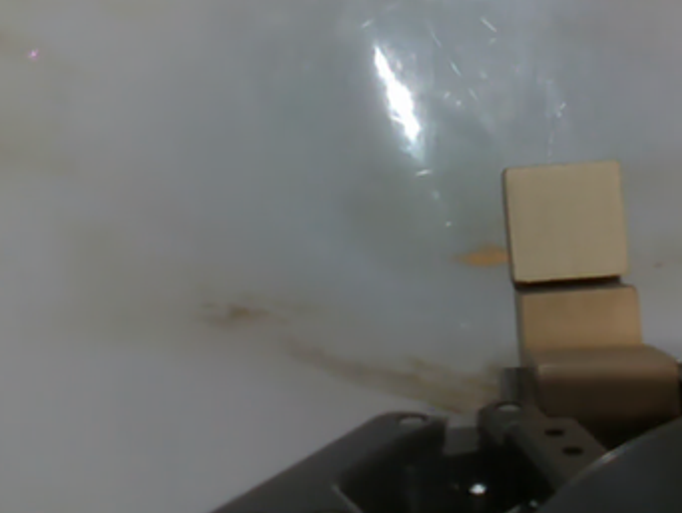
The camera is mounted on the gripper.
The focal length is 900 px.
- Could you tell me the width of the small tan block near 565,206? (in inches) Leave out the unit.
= 1
